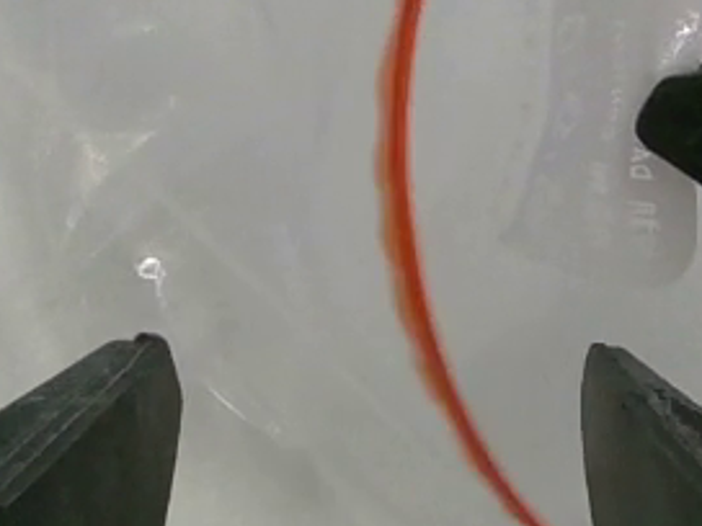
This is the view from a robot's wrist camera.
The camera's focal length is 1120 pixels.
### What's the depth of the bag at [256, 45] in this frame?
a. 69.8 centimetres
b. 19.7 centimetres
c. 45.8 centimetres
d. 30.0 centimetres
c

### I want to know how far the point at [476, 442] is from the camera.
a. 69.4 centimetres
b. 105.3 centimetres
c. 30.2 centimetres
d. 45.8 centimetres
d

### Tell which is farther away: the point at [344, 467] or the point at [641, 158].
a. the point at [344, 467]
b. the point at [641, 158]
a

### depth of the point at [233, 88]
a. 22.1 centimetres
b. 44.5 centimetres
b

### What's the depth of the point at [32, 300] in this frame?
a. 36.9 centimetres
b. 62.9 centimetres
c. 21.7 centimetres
a

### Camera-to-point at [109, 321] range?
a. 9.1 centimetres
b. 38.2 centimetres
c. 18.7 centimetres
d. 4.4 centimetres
b

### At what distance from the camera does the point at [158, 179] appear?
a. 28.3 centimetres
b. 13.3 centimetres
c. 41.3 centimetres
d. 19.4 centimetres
c

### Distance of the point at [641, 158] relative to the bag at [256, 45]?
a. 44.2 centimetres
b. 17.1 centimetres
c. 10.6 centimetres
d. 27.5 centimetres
d

